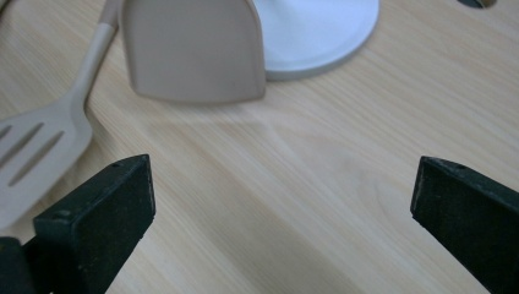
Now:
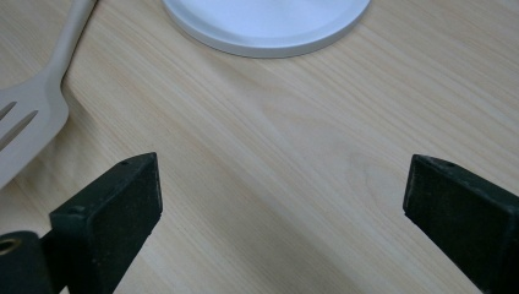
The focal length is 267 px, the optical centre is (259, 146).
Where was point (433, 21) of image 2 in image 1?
[434, 45]
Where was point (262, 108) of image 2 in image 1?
[275, 127]
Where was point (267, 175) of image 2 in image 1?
[282, 192]
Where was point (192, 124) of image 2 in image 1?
[209, 143]
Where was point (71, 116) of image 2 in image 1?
[94, 136]
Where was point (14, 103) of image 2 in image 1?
[41, 124]
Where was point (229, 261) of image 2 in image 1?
[247, 277]
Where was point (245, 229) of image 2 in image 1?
[262, 245]
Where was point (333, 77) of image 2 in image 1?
[342, 98]
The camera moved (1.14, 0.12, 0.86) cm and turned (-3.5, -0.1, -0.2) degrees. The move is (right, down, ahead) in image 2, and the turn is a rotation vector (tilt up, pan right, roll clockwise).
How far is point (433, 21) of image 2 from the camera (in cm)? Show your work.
Match in image 1: (434, 45)
Lens distortion: small
Without the rotation = (434, 45) rotated by (3.5, 0.1, 0.2) degrees = (440, 26)
Disparity in x = 440 - 433 = 7 px, too small to triangulate
Depth by eye: about 24.2 cm
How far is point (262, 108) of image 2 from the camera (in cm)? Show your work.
Match in image 1: (275, 127)
Lens distortion: small
Without the rotation = (275, 127) rotated by (3.5, 0.1, 0.2) degrees = (276, 111)
Disparity in x = 276 - 262 = 14 px
Pixels from centre = 276 - 259 = 17 px
Depth = (focal length * move right - pixels from centre * move ahead) / disparity = (267 * 1.14 - 17 * 0.86) / 14 = (304.38 - 14.62) / 14 = 289.76 / 14 = 20.7 cm
